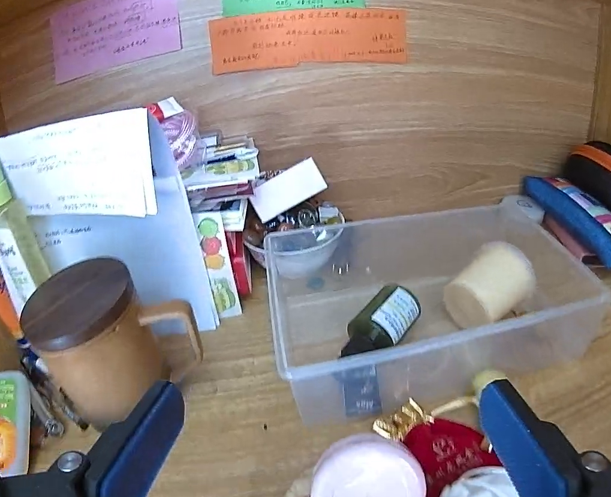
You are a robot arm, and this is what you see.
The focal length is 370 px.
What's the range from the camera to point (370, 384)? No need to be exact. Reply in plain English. It's about 22 centimetres away.
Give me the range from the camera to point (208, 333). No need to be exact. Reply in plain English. Around 33 centimetres.
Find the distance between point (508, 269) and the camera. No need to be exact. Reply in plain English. It's about 27 centimetres away.
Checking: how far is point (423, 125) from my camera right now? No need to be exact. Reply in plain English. Depth: 41 centimetres.
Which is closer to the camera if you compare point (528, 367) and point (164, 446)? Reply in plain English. Point (164, 446) is closest.
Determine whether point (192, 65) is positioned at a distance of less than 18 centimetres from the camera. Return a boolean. False
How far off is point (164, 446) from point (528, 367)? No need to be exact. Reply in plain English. Best guess: 27 centimetres.
